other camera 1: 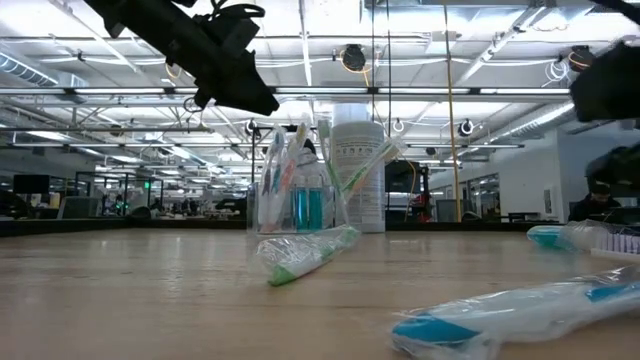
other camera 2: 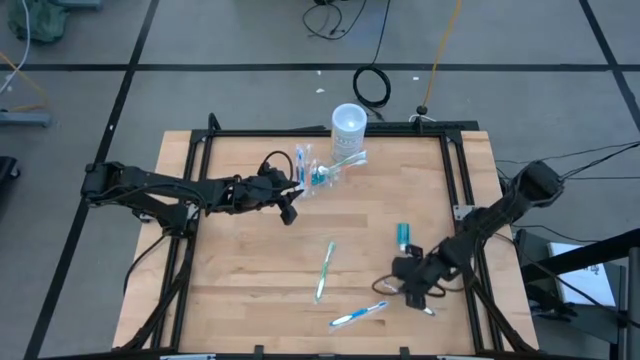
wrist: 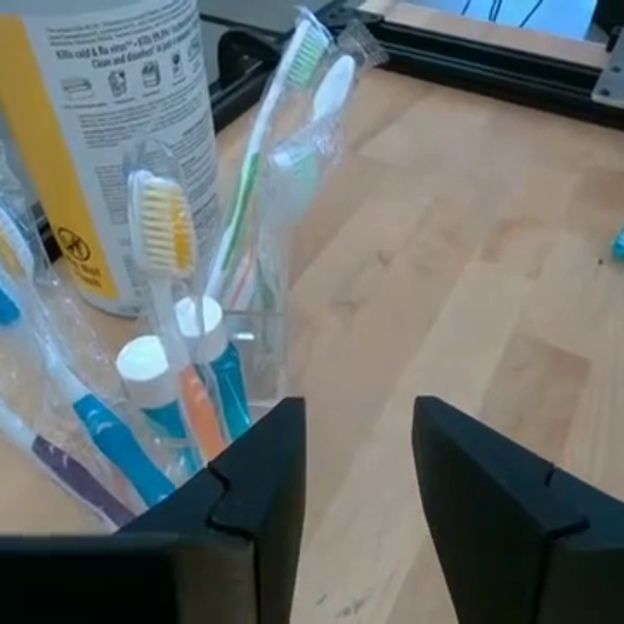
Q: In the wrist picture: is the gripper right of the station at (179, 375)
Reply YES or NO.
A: YES
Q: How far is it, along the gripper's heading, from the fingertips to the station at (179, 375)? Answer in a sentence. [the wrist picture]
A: The forward offset of the station at (179, 375) from the gripper's fingertips along the gripper's pointing direction is 59 mm.
